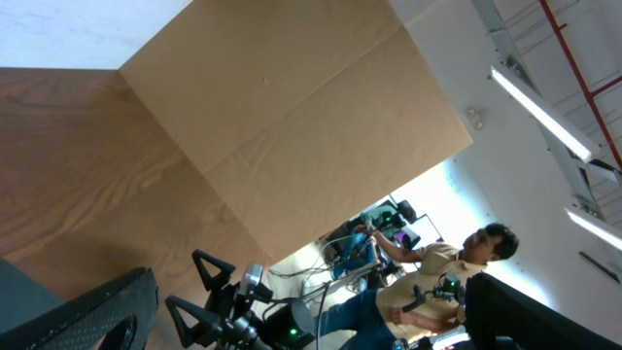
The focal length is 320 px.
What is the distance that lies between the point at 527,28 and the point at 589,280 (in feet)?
10.476

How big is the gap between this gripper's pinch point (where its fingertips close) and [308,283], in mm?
3342

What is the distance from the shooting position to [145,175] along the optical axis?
0.822 meters

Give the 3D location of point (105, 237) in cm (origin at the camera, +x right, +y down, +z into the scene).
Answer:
(-41.5, 12.4, 62.3)

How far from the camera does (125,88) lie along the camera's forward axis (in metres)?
0.964

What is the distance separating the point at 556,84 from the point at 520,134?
2.074ft

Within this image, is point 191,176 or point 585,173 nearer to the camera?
point 191,176

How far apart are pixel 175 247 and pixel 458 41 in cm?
345.9

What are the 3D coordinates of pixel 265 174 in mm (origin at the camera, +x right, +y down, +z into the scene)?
(-158, -3, 1050)

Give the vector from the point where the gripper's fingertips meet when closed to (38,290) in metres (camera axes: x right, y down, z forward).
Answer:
(-0.358, 0.116, 0.312)

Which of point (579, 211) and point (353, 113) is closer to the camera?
point (353, 113)

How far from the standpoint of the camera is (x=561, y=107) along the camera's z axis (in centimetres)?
304.9

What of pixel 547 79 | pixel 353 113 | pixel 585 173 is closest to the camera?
pixel 353 113

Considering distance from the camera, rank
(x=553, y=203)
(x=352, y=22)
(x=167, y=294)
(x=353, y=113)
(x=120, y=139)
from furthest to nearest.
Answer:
1. (x=553, y=203)
2. (x=353, y=113)
3. (x=352, y=22)
4. (x=120, y=139)
5. (x=167, y=294)

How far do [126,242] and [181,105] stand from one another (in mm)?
493

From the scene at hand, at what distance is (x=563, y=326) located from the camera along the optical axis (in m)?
0.063

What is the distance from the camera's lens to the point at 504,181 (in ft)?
11.868

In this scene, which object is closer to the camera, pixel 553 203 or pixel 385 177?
pixel 385 177

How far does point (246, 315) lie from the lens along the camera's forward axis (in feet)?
1.655

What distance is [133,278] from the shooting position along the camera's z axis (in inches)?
3.29

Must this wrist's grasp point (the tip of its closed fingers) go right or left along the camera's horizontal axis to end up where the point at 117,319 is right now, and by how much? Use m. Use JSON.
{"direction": "left", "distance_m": 0.047}

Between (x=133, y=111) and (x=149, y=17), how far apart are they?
0.890 feet

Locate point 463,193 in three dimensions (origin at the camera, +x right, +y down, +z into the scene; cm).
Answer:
(175.9, 21.7, 369.7)

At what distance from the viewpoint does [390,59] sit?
90.8cm

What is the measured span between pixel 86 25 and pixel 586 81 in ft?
11.964

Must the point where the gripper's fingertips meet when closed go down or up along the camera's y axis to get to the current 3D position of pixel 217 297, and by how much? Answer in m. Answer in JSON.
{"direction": "down", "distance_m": 0.175}

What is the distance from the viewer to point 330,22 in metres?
0.887
